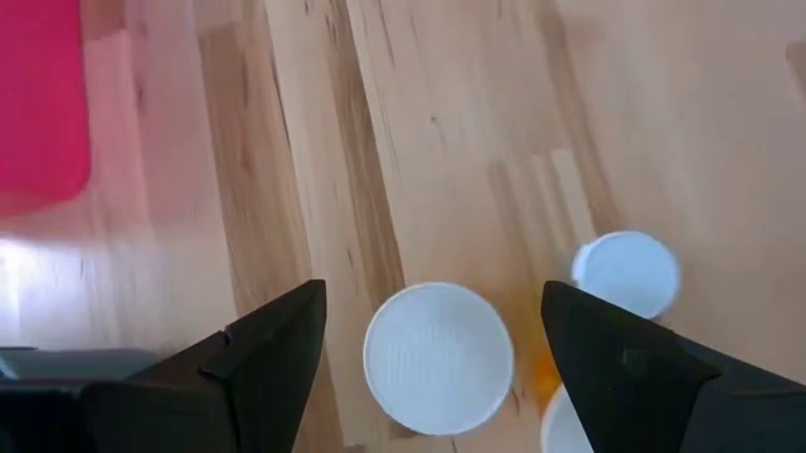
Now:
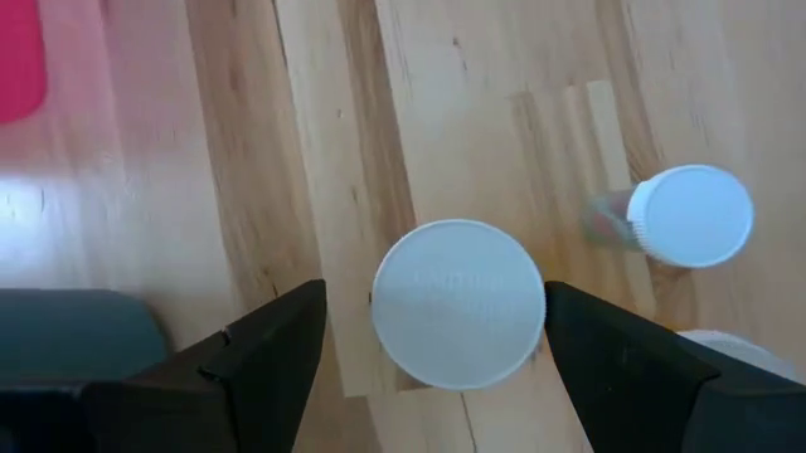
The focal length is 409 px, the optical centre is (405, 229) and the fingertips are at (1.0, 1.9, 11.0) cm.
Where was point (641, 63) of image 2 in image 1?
[597, 131]
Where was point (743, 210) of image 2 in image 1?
[667, 271]
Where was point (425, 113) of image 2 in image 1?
[410, 183]
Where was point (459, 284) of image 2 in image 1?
[438, 341]
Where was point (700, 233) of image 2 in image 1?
[633, 291]
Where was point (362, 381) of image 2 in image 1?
[359, 431]
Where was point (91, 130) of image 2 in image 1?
[125, 208]
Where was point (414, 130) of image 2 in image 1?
[401, 198]
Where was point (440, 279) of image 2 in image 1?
[421, 337]
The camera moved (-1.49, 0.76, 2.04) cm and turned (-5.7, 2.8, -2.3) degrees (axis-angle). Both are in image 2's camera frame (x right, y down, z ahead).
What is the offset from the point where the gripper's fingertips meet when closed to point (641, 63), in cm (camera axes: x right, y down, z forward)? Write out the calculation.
Same point in image 1: (597, 131)
Lens distortion: small
With the camera's turn undone = (597, 131) rotated by (5.7, -2.8, 2.3) degrees = (583, 97)
Shift in x = 583 - 641 = -58 px
Pixels from centre = 583 - 405 = 178 px
Depth = (focal length · move right - pixels from centre · move ahead) / shift = (409 · (-1.49) - 178 · 2.04) / (-58) = (-609.41 - 363.12) / (-58) = -972.53 / (-58) = 16.8 cm
Right of the camera = (x - centre x) · depth / focal length = (641 - 405) · 16.8 / 409 = 9.7 cm
Down from the camera = (y - centre y) · depth / focal length = (63 - 229) · 16.8 / 409 = -6.8 cm
From the fingertips = (right, down, depth) - fingertips = (9.7, -6.8, 16.8) - (1.0, 1.9, 11.0) = (8.7, -8.7, 5.8) cm
Between the fingers? no
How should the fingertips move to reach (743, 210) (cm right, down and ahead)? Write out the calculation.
Same point in image 1: (667, 271)
Lens distortion: small
With the camera's turn undone = (667, 271) rotated by (5.7, -2.8, 2.3) degrees = (637, 239)
Shift in x = 637 - 743 = -106 px
Pixels from centre = 637 - 405 = 232 px
Depth = (focal length · move right - pixels from centre · move ahead) / shift = (409 · (-1.49) - 232 · 2.04) / (-106) = (-609.41 - 473.28) / (-106) = -1082.69 / (-106) = 10.2 cm
Right of the camera ≈ 8.6 cm
Down from the camera ≈ -0.5 cm
From the fingertips = (right, down, depth) - fingertips = (8.6, -0.5, 10.2) - (1.0, 1.9, 11.0) = (7.6, -2.4, -0.8) cm
Between the fingers? no
